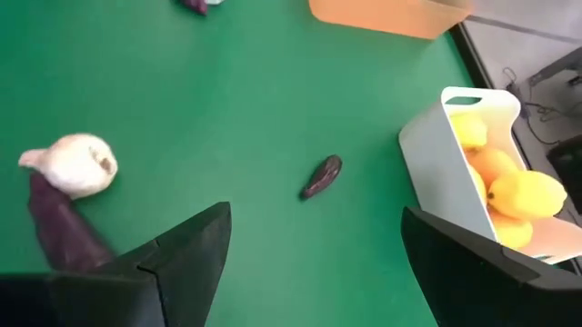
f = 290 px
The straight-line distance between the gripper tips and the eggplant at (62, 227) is 19 centimetres.
